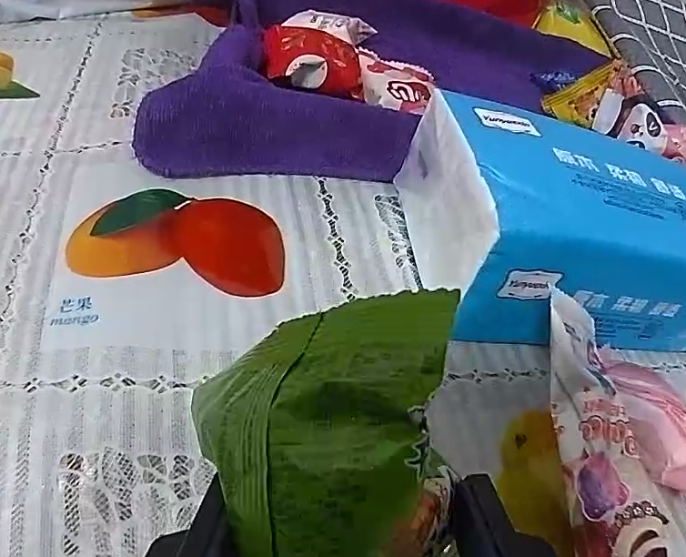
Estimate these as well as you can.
Work out how much farther point <394, 28> lies from the camera than point <59, 415> does. (Unit: centimeters)
roughly 24.3 centimeters
Let me know the depth of point <678, 531>. (Unit: centimeters)
roughly 16.7 centimeters
Point <373, 521> vs point <325, 110>, which is nearer the lens?
point <373, 521>
I want to know how far point <405, 407> is from the camera. (Unit: centimeters)
roughly 9.8 centimeters
Can you estimate how far point <486, 198> is from point <325, 110>? (Unit: centimeters)
roughly 8.7 centimeters
At what distance from the camera does point <486, 198> appear? (Unit: centimeters)
roughly 17.7 centimeters
How far is point <59, 415> to point <394, 28>? (Unit: centimeters)
roughly 35.2 centimeters
